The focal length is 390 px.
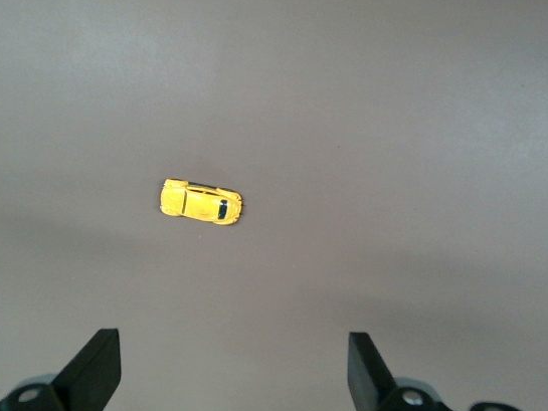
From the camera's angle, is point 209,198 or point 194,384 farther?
point 194,384

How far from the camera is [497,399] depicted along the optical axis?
55.4cm

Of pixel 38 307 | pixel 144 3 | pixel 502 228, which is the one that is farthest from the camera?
pixel 38 307

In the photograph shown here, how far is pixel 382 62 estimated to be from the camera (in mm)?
486

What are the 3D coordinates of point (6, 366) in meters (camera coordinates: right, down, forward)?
(-0.407, 0.245, 0.580)

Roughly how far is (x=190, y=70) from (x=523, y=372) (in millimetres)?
609

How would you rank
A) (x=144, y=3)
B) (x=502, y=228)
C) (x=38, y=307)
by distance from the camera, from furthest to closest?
(x=38, y=307) → (x=502, y=228) → (x=144, y=3)

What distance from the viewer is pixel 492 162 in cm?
50.1

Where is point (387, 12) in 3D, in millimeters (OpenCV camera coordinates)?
(139, -238, 475)

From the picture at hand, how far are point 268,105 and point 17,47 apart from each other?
1.127 feet

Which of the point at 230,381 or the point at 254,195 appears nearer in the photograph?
the point at 254,195

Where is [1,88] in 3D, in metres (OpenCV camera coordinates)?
(-0.369, -0.158, 0.509)

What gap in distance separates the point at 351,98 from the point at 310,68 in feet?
0.212

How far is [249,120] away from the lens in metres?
0.504

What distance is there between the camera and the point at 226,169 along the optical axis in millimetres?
516

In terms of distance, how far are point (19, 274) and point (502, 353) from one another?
2.270ft

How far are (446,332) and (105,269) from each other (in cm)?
48.5

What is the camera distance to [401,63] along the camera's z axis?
48.5 cm

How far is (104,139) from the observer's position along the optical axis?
1.690 ft

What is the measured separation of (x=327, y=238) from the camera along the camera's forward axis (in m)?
0.526

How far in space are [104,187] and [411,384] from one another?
50.6cm

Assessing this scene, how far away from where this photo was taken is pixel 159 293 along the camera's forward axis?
54.9 centimetres
